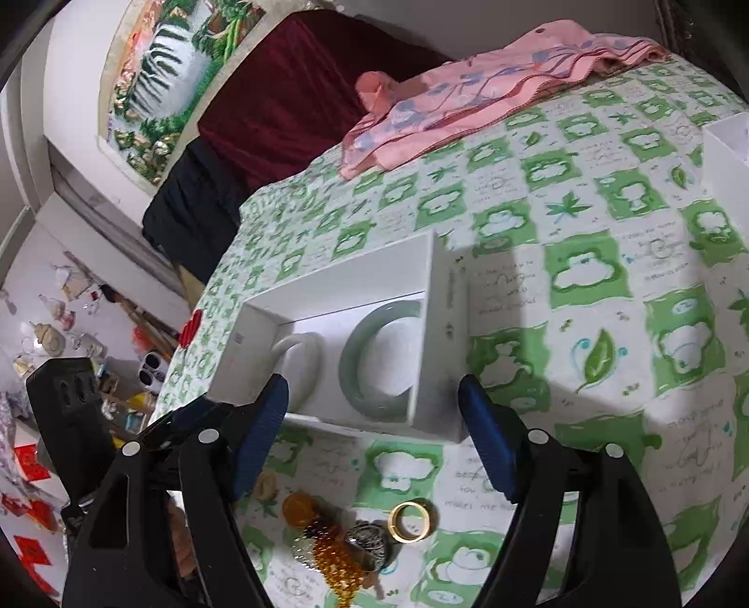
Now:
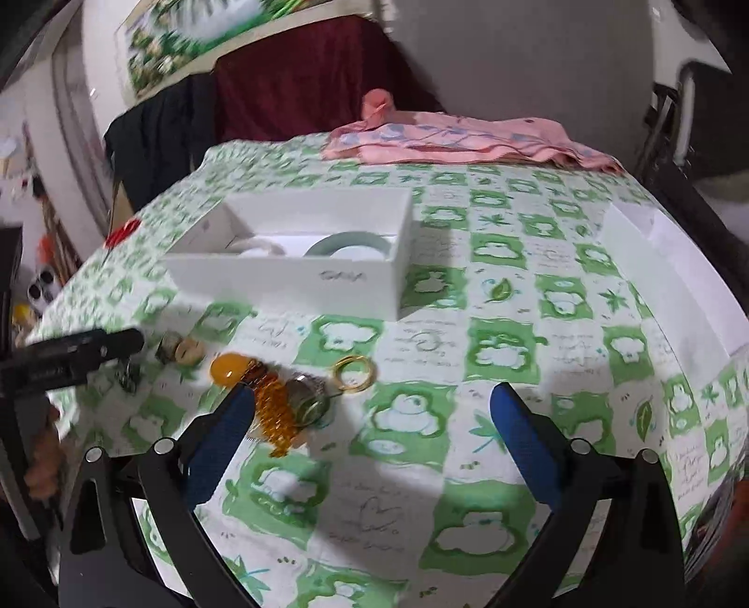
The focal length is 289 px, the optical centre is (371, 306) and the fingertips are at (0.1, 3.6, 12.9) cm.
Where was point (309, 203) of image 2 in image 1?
[335, 281]
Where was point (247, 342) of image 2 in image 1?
[308, 478]
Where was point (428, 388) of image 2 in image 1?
[493, 541]
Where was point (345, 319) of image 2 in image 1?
[399, 446]
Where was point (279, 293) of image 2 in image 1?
[327, 418]
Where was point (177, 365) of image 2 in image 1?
[258, 498]
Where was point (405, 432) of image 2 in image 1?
[465, 585]
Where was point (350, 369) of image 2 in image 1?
[409, 513]
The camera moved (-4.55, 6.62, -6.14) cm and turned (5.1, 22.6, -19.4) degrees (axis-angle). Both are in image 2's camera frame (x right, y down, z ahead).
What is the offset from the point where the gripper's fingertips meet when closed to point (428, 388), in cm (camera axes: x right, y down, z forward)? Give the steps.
In image 1: (493, 541)
Lens distortion: too large to triangulate
Depth by eye ≈ 13.9 cm
Right of the camera ≈ 2.8 cm
Down from the camera ≈ 4.1 cm
Offset = (right, down, depth) - fingertips = (2.8, 4.1, 13.9) - (0.1, 3.6, 12.9) = (2.7, 0.5, 1.0) cm
Between the fingers? maybe
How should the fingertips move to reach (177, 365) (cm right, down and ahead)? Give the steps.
In image 1: (258, 498)
Lens distortion: too large to triangulate
Depth by eye ≈ 16.2 cm
Right of the camera ≈ -13.4 cm
Down from the camera ≈ 4.1 cm
Offset = (right, down, depth) - fingertips = (-13.4, 4.1, 16.2) - (0.1, 3.6, 12.9) = (-13.5, 0.5, 3.3) cm
Between the fingers? no
